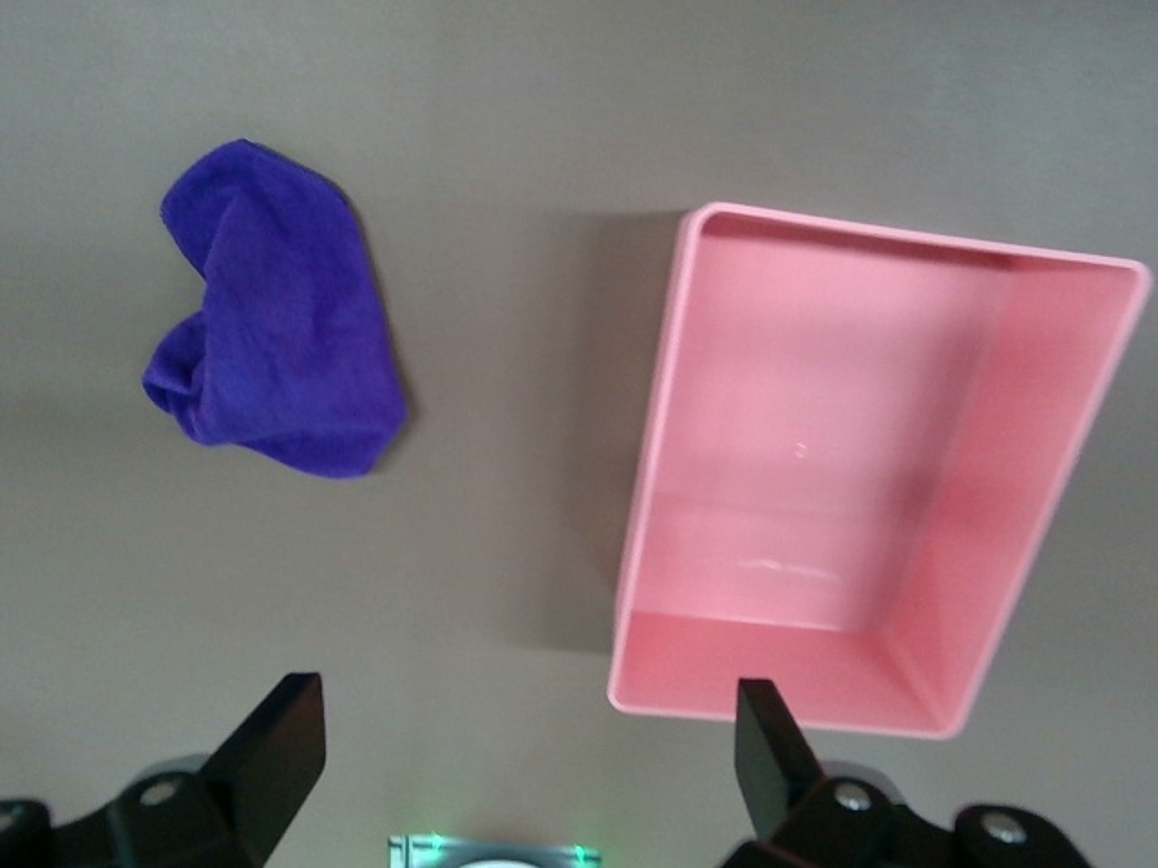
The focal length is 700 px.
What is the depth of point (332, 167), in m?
0.425
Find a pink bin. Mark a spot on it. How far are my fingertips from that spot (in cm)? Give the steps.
Where the fingertips would meet: at (537, 691), depth: about 16.4 cm
Pink bin: at (874, 396), depth: about 48.1 cm
Ahead = object depth - fingertip depth = 48.1 - 16.4 = 31.7 cm
Right of the fingertips: about 21.2 cm
Down from the fingertips: about -8.7 cm
Straight-line distance = sqrt(ahead^2 + right^2 + down^2) = sqrt(31.7^2 + 21.2^2 + (-8.7)^2) = 39.1 cm
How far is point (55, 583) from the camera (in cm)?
53.3
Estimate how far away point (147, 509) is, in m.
0.510
